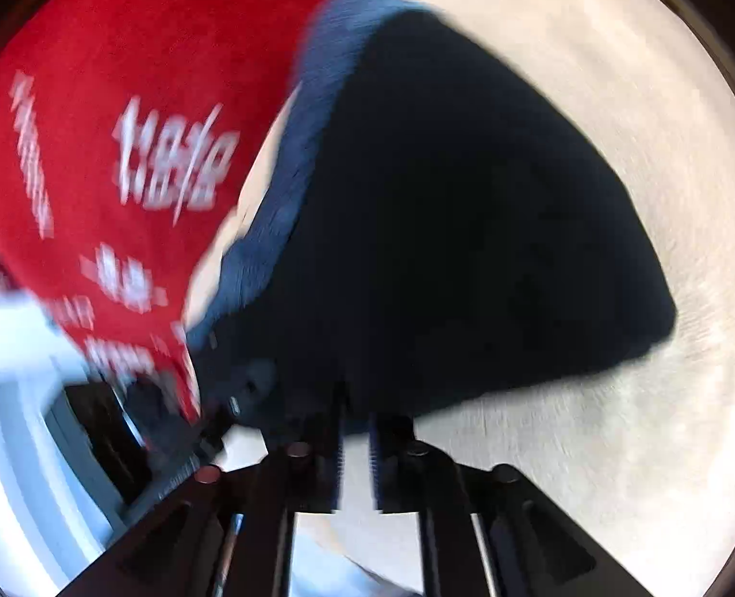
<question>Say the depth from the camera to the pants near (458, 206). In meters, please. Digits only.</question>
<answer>0.11</answer>
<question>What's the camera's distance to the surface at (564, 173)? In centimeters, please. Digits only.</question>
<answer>8</answer>
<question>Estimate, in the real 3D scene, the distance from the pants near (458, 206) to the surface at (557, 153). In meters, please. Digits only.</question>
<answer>0.05</answer>
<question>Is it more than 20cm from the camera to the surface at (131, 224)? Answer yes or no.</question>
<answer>Yes</answer>
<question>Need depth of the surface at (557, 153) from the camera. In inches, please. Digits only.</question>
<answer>3</answer>
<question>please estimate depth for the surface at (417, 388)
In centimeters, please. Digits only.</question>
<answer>13</answer>
